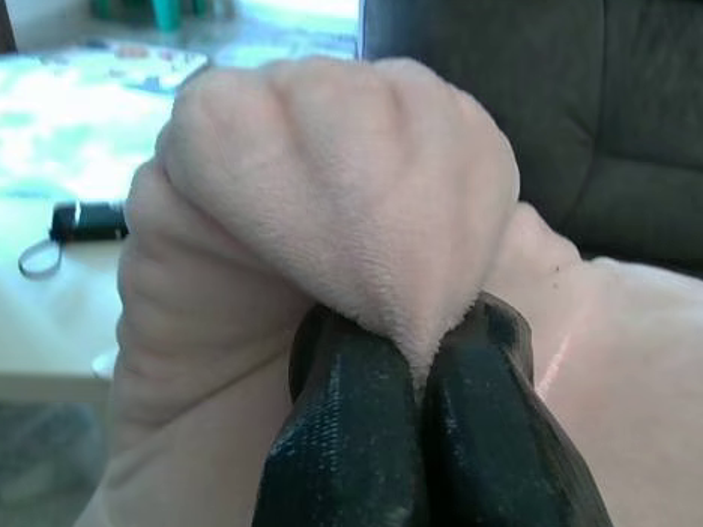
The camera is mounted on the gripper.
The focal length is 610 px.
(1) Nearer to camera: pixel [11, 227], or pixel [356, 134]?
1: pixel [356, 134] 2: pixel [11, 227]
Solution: 1
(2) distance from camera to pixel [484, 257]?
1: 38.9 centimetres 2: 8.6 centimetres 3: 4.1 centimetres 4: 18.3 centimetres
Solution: 2
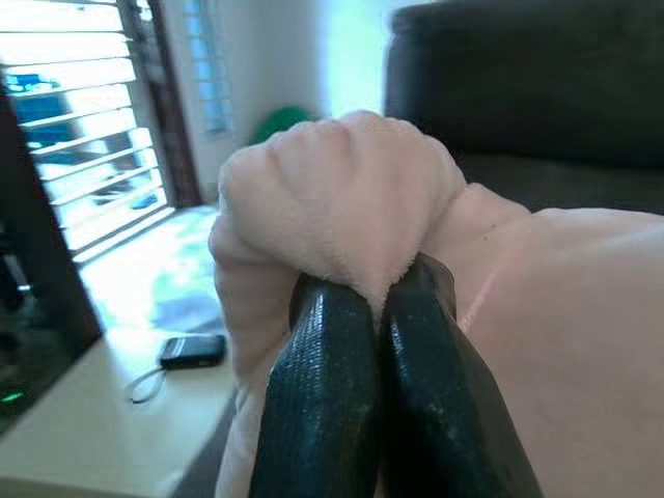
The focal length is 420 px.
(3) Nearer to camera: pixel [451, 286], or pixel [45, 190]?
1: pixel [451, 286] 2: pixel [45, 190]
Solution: 1
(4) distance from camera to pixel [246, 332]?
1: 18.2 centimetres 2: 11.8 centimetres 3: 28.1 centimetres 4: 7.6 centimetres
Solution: 2
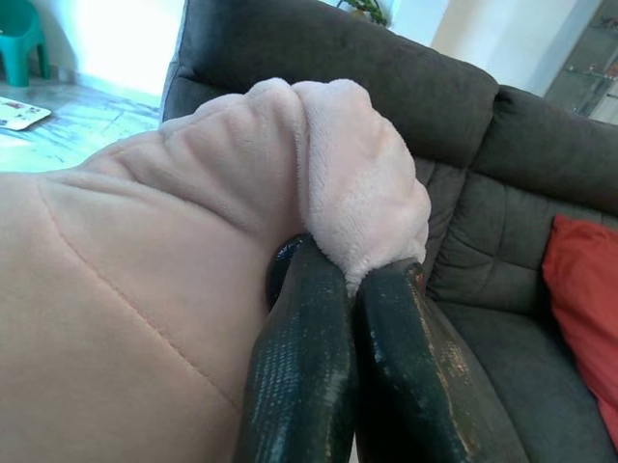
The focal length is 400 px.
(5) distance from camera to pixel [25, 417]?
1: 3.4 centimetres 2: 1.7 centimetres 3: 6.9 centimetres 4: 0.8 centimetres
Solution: 3
